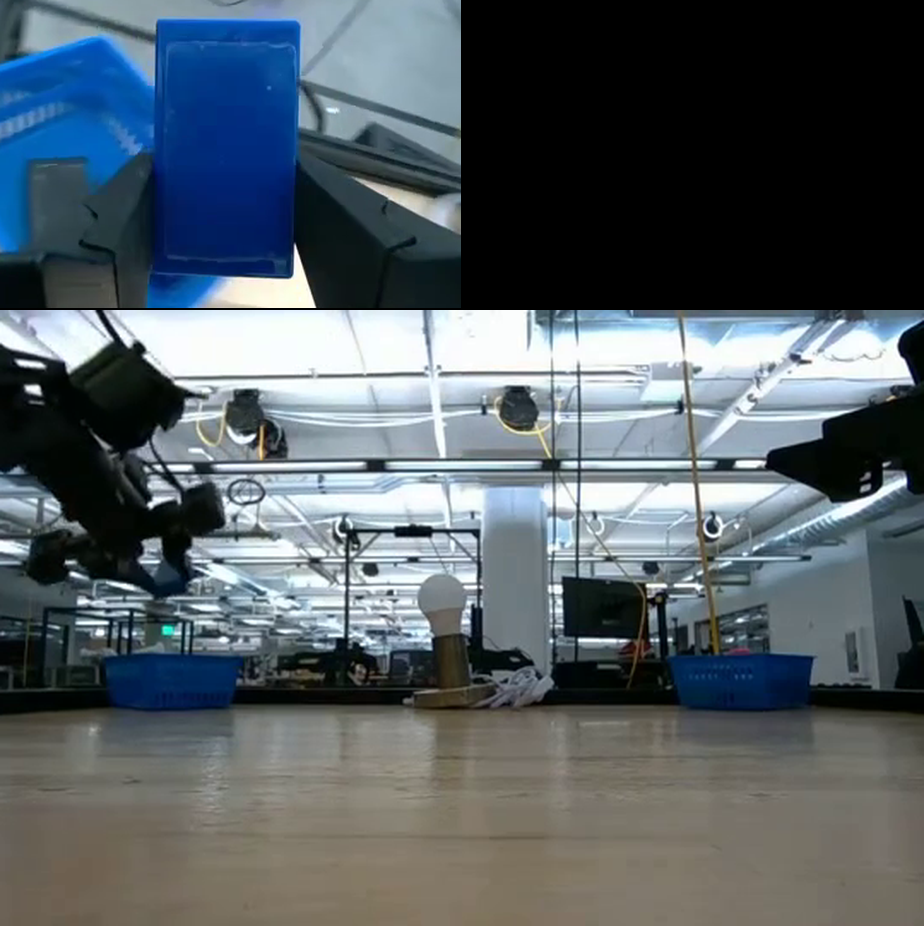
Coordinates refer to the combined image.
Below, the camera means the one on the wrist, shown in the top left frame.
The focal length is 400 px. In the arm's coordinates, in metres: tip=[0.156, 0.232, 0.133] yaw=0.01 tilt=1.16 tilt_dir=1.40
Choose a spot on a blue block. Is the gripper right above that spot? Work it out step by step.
Blue block: pixel (227, 147)
Spot straight below the gripper: (217, 164)
Offset right in the picture ≈ -0.005 m (measured parallel to the ground, though from here the point appears right of the landing spot)
Offset up in the picture ≈ -0.007 m (measured parallel to the ground, though from here the point appears above the landing spot)
Picture right, in the arm's axes = (cos(yaw), sin(yaw)) = (cos(0.01), sin(0.01)) = (1.000, 0.010)
Picture up, in the arm's axes = (-sin(yaw), cos(yaw)) = (-0.010, 1.000)
Move = offset right * picture right + offset up * picture up = -0.005 * (1.000, 0.010) + (-0.007) * (-0.010, 1.000) = (-0.005, -0.007) m
Target = tip + move = (0.156, 0.232) + (-0.005, -0.007) = (0.151, 0.225) m
Distance to move = sqrt((-0.005)^2 + (-0.007)^2) = 0.009 m
Lined up (within 0.02 m)? 0.009 < 0.02, so yes
